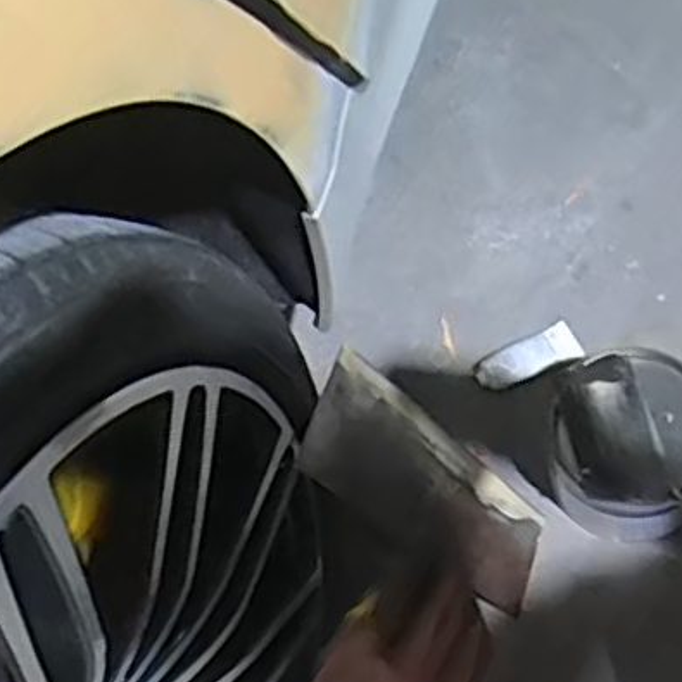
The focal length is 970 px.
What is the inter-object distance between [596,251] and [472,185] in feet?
0.54

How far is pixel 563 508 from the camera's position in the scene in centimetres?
88.7

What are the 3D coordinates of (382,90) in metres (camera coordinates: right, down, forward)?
(0.039, -0.221, 0.863)

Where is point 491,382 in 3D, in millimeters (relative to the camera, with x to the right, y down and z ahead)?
(152, 41, 964)

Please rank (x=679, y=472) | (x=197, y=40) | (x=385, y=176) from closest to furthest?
(x=197, y=40) → (x=679, y=472) → (x=385, y=176)

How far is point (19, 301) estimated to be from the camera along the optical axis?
408 mm

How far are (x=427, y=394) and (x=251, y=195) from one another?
0.34m

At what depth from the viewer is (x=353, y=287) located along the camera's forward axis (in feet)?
3.39

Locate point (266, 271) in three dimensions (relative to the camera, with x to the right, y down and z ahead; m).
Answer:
(-0.058, -0.056, 0.802)

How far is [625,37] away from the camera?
1.13m

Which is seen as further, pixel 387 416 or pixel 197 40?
pixel 387 416

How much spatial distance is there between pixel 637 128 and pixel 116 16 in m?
0.81

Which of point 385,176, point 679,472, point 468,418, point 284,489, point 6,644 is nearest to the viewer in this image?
point 6,644

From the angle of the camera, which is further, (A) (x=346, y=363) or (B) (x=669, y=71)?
(B) (x=669, y=71)

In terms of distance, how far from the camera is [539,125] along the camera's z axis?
1.11 metres

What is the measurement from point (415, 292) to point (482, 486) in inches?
10.71

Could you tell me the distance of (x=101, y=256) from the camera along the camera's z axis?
461 mm

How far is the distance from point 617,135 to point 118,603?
2.487ft

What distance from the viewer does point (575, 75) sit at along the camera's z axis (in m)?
1.12

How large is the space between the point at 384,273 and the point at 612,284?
24.1 cm

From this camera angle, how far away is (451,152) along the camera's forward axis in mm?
1108

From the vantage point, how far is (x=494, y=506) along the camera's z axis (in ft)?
2.76
